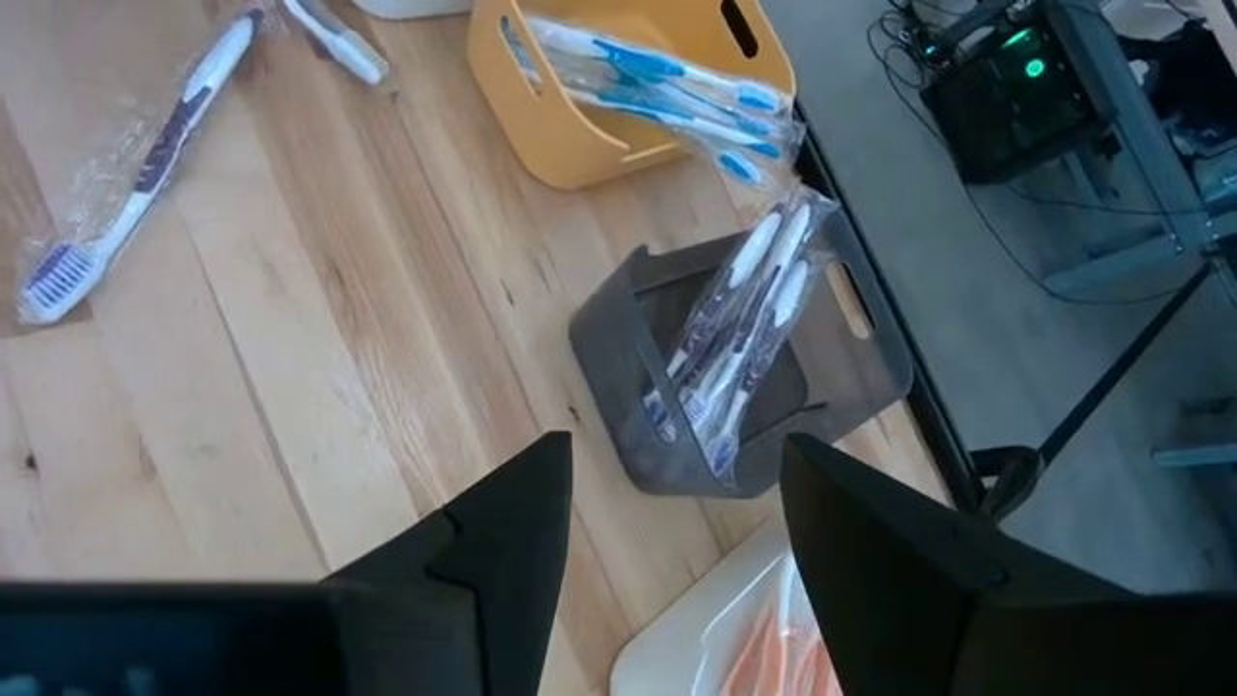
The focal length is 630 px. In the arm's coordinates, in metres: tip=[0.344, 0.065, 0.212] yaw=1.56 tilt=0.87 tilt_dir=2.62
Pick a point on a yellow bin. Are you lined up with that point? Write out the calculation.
Yellow bin: pixel (576, 144)
Spot straight below the gripper: (399, 541)
Offset right in the image ≈ 0.053 m
Offset up in the image ≈ 0.205 m
Image right, in the arm's axes = (cos(yaw), sin(yaw)) = (cos(1.56), sin(1.56)) = (0.011, 1.000)
Image up, in the arm's axes = (-sin(yaw), cos(yaw)) = (-1.000, 0.011)
Move = offset right × image right + offset up × image up = 0.053 × (0.011, 1.000) + 0.205 × (-1.000, 0.011) = (-0.204, 0.055) m
Target = tip + move = (0.344, 0.065) + (-0.204, 0.055) = (0.140, 0.120) m
Length of the move = √((-0.204)² + 0.055²) = 0.211 m
Lined up (within 0.02 m)? 0.211 ≥ 0.02, so no
